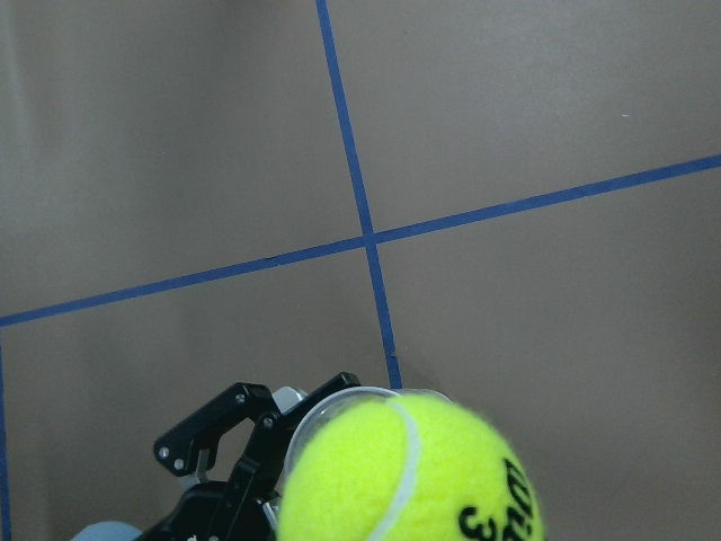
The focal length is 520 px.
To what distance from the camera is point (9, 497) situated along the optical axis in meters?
0.507

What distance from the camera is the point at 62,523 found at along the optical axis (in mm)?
492

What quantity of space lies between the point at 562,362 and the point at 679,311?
0.099 metres

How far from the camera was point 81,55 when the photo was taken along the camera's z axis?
560 mm

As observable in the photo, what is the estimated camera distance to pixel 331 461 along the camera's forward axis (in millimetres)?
127

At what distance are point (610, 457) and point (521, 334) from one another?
11.5cm

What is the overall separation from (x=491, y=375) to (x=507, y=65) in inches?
10.77

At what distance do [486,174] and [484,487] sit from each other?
36.8cm

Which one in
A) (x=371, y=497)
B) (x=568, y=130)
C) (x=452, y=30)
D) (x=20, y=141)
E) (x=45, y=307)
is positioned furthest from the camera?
(x=20, y=141)

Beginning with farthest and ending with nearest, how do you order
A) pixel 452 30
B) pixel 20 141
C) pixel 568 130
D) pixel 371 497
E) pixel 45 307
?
pixel 20 141 → pixel 45 307 → pixel 452 30 → pixel 568 130 → pixel 371 497

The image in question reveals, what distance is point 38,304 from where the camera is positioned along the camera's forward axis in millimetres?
529

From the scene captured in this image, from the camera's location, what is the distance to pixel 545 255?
0.437 m

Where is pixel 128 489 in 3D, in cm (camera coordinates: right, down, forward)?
(-21.6, 20.6, 48.3)

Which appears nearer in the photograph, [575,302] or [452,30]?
[575,302]

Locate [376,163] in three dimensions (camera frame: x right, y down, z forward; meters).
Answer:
(0.015, -0.096, 0.477)

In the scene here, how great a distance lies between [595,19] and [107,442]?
59.0 cm

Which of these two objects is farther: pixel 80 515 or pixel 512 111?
pixel 80 515

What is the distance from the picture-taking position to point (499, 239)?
1.464 feet

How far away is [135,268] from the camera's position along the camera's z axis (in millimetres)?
512

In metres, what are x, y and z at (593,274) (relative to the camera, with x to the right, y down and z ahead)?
(0.191, 0.005, 0.427)

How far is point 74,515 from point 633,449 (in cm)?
50.0

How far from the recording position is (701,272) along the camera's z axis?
1.349ft

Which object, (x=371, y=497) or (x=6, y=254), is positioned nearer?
(x=371, y=497)
